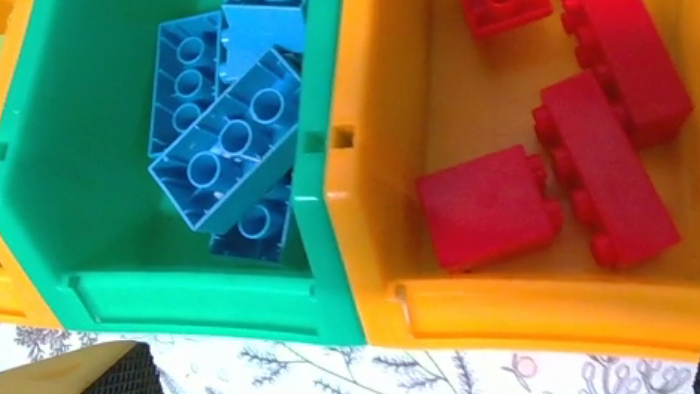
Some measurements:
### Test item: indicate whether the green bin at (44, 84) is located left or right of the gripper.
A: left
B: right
A: left

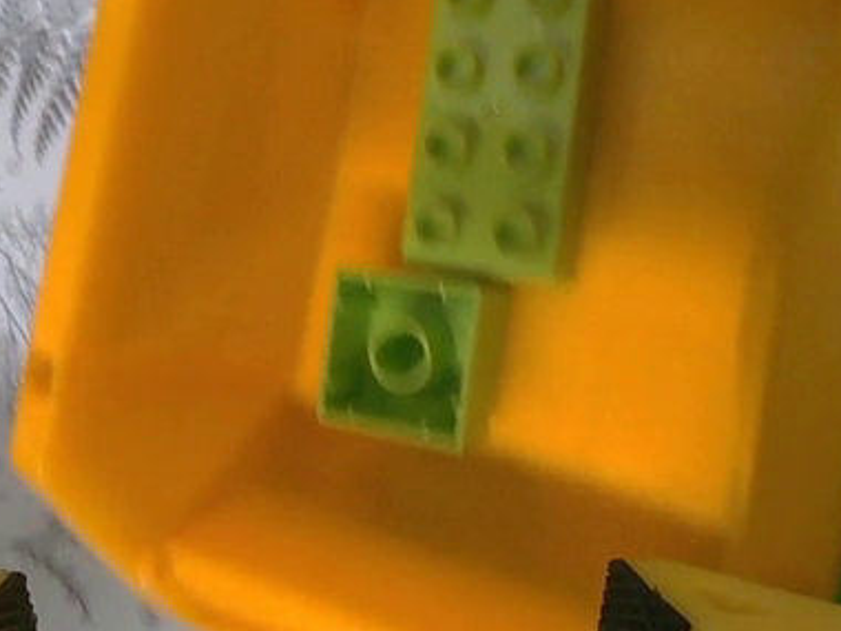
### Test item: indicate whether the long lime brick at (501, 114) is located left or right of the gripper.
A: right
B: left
A: right

